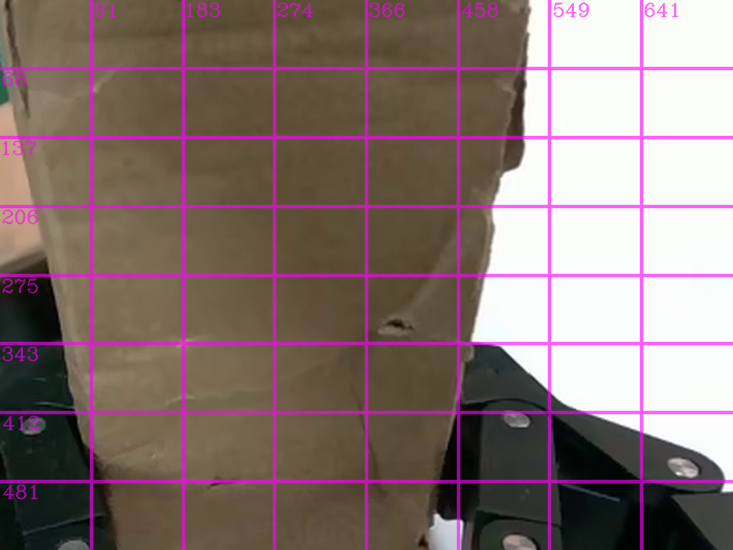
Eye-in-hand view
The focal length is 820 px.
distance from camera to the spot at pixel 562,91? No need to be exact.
590 millimeters

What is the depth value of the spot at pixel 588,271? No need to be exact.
597 millimeters

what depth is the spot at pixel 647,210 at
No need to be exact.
594 millimeters

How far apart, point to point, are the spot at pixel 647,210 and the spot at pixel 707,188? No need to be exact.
39 millimeters

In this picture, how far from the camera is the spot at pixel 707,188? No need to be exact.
591 millimeters

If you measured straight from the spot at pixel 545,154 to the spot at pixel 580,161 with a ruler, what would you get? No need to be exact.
24 millimeters

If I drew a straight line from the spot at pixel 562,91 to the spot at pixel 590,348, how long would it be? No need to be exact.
175 millimeters

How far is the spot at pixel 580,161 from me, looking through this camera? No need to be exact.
593 millimeters

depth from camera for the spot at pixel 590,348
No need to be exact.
596 millimeters

